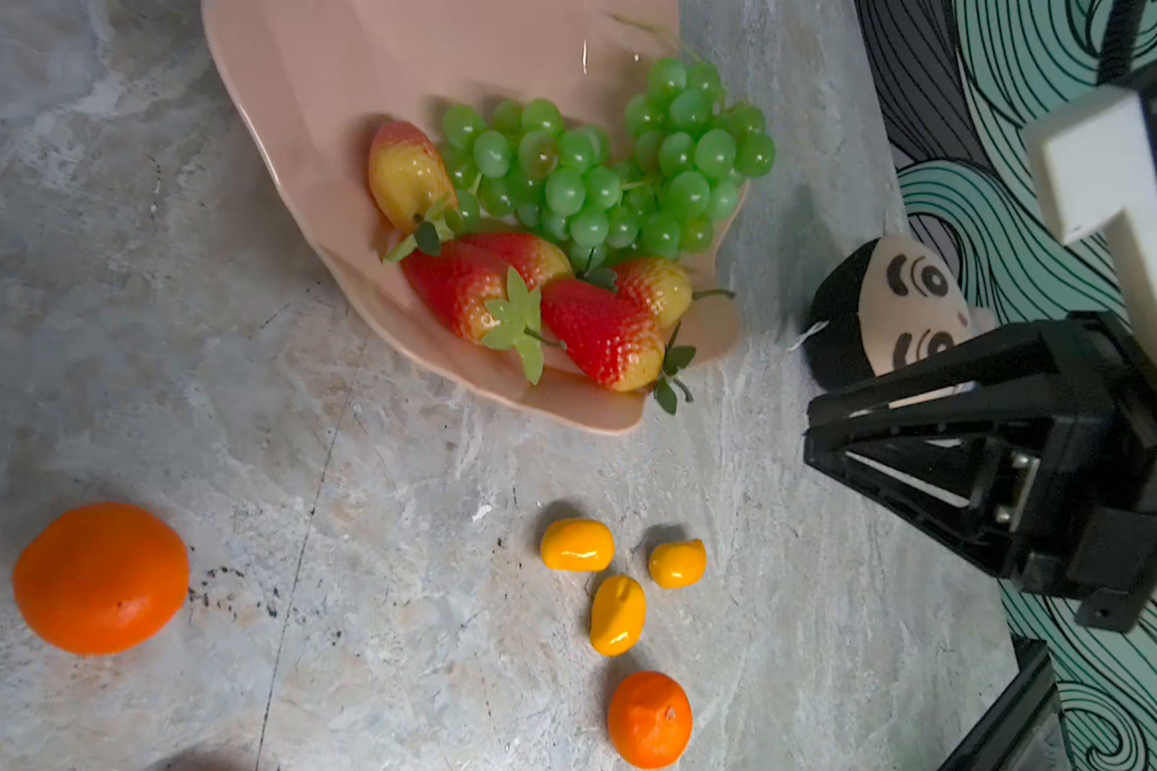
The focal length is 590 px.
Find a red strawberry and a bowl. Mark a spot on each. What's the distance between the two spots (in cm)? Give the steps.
Red strawberry: pixel (408, 170), depth ~ 23.0 cm
Bowl: pixel (356, 33), depth ~ 25.2 cm
Gap across the image ~ 7.2 cm
Depth gap = 25.2 - 23.0 = 2.2 cm
Distance = sqrt(gap across the image**2 + depth gap**2) = sqrt(7.2**2 + 2.2**2) = 7.5 cm
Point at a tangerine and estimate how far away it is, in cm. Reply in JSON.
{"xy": [101, 576], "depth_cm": 17.1}
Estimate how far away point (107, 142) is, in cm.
21.2
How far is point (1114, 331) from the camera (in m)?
0.20
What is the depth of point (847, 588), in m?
0.43
